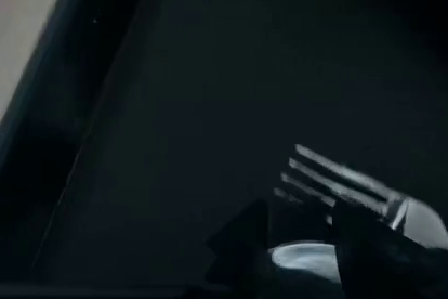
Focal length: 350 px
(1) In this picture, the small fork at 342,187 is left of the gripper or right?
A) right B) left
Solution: A) right
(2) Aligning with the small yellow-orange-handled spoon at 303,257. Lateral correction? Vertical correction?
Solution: left 0.001 m and down 0.014 m
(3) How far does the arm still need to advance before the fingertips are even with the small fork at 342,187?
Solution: 0.012 m
